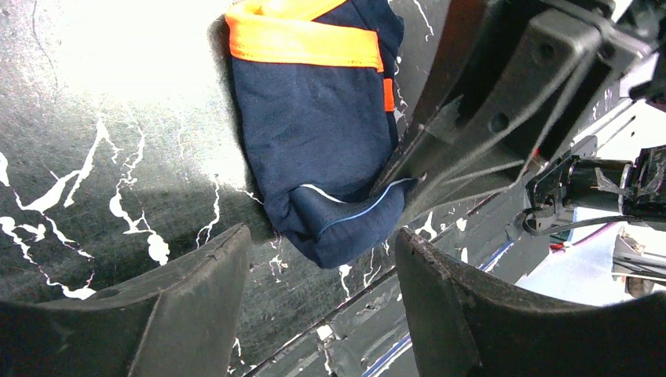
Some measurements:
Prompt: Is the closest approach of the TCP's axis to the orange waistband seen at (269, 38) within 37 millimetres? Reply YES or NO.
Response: NO

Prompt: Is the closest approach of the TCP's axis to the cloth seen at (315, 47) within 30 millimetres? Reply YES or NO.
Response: NO

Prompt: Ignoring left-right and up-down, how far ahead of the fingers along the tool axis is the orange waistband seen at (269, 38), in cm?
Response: Around 7.3 centimetres forward.

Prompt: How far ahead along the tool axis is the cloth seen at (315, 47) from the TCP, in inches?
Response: About 3.2 inches along the axis.

